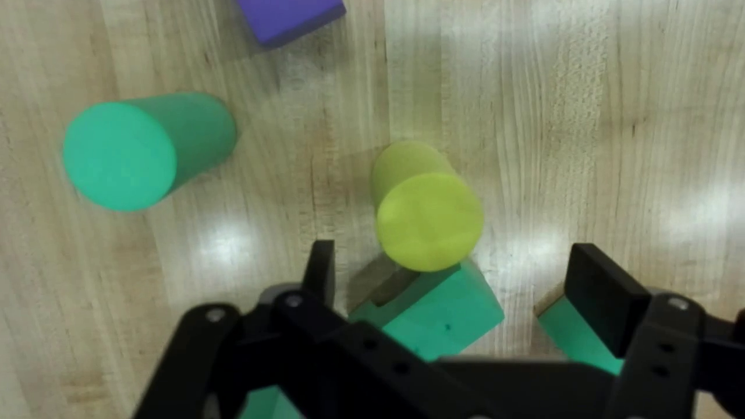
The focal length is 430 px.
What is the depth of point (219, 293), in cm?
24.9
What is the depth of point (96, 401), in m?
0.274
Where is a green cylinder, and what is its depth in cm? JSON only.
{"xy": [143, 143], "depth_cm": 14.4}
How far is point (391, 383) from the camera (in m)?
0.079
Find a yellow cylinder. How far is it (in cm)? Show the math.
Position in the image: (428, 205)
Endpoints: (379, 239), (459, 176)
Size in pixels = sqrt((459 - 379)^2 + (239 - 176)^2) = 102 px
Real size ≈ 3.6 cm
Depth = focal length * real size / size in pixels = 430 * 3.6 / 102 = 15.2 cm
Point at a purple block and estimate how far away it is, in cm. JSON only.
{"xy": [283, 19], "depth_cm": 16.6}
